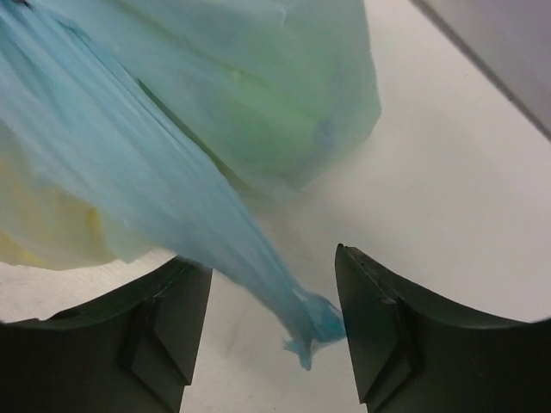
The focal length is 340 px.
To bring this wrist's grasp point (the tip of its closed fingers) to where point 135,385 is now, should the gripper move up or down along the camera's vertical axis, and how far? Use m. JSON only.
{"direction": "down", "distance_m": 0.021}

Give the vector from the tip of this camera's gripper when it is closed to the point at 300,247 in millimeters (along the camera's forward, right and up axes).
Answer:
(83, 21, -10)

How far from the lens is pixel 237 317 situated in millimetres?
230

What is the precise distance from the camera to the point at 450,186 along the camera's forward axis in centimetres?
24.4

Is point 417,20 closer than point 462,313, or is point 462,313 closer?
point 462,313

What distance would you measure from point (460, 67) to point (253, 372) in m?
0.26

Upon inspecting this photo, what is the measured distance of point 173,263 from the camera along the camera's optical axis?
0.12m

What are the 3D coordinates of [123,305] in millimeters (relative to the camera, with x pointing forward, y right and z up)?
(80, -36, -24)

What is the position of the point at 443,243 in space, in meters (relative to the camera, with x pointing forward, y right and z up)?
(0.247, 0.125, -0.028)

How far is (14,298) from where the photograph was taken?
0.687ft

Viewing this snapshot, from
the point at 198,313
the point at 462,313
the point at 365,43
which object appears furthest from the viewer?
the point at 365,43

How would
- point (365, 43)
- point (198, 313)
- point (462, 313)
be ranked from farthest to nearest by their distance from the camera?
point (365, 43) → point (198, 313) → point (462, 313)

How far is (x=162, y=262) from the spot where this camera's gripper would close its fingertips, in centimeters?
10.1

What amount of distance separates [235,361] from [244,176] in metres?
0.13

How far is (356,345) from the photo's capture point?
12.0 cm

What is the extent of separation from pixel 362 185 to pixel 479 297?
5.05 inches

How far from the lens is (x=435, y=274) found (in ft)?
0.81

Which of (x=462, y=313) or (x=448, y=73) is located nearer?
(x=462, y=313)

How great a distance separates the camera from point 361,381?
0.375ft

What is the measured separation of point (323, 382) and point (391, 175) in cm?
15.6

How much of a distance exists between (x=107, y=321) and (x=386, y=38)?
0.24 metres

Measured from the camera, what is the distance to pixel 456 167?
24.3cm

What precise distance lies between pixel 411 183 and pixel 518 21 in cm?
12.2

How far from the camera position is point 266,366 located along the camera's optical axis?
23.5 cm

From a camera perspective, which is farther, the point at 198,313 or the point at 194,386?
the point at 194,386

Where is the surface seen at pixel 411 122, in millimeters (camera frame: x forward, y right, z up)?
(236, 97, 58)

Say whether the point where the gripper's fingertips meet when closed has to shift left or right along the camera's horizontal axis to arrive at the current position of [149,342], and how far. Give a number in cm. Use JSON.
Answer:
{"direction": "left", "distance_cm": 2.7}
